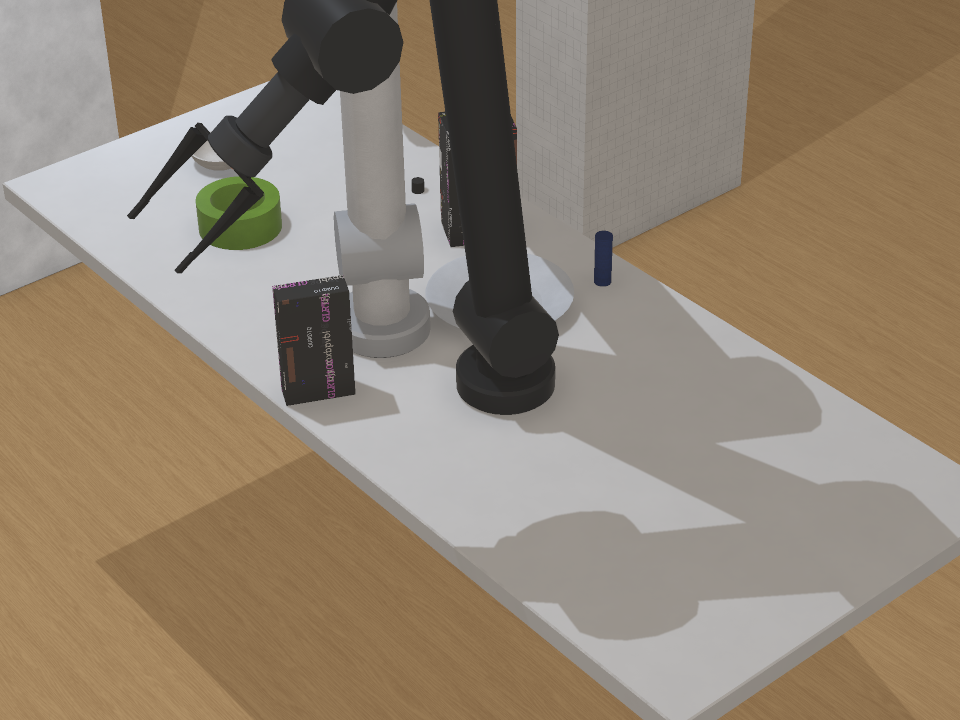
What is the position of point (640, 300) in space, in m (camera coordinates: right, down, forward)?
(0.211, -0.078, 2.604)

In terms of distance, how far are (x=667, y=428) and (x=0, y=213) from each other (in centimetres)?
195.8

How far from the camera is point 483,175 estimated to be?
7.291 feet

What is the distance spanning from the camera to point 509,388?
239.6cm

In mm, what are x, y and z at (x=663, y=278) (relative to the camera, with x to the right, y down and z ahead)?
(373, -166, 4029)

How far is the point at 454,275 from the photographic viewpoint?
263.3 cm

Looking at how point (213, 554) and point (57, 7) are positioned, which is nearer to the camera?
point (213, 554)

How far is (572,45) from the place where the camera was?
12.509 ft

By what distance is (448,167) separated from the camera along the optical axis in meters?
2.64

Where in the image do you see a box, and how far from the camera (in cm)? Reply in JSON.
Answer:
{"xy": [314, 339], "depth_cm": 238.3}

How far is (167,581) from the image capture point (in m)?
3.32

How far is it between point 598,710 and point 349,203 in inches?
40.92

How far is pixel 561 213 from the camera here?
406.1 centimetres

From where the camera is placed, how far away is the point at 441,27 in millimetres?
2115

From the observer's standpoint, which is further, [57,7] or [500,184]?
[57,7]

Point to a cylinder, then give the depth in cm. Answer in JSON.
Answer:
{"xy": [603, 258], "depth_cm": 260.5}

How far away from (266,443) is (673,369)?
130.4 centimetres

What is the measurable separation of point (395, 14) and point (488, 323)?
1.237 feet
